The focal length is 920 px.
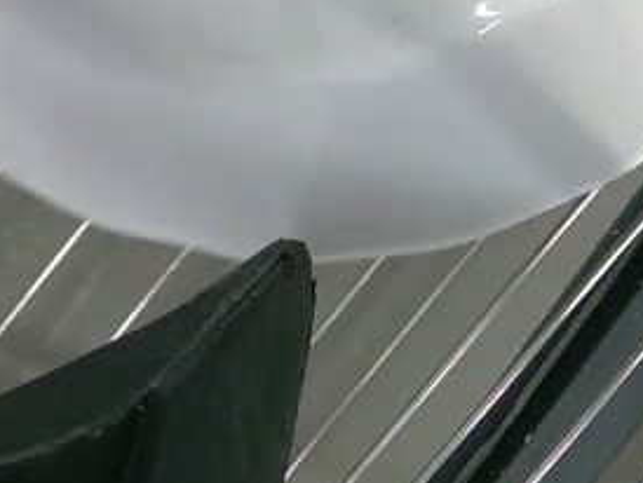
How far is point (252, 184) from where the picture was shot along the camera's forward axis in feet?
0.534

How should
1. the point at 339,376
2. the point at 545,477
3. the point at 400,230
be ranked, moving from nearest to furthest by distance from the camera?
1. the point at 400,230
2. the point at 339,376
3. the point at 545,477

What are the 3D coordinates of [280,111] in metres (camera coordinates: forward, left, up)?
(0.156, 0.007, 0.022)

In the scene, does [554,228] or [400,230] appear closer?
[400,230]

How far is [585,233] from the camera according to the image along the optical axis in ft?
1.254

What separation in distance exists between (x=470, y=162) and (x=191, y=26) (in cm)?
4.9

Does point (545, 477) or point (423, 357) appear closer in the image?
point (423, 357)

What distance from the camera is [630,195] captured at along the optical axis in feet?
1.245

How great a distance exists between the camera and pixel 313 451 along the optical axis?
15.34 inches

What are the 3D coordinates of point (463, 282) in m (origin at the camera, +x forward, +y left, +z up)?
(0.372, -0.058, -0.017)

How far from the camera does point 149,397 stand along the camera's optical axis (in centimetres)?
9.0

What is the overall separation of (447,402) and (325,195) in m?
0.264

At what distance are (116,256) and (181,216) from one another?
148 mm

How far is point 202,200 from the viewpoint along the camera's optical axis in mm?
167

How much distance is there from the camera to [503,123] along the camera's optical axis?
5.69 inches

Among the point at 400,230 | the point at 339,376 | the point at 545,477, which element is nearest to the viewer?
the point at 400,230

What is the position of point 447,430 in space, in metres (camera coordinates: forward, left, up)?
(0.414, -0.057, -0.083)

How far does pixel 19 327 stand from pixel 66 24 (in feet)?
0.574

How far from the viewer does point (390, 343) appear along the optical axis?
374 millimetres

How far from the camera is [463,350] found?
390 mm

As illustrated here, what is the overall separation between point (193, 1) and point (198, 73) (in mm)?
18

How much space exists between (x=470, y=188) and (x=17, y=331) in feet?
0.677

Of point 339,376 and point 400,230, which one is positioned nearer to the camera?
point 400,230
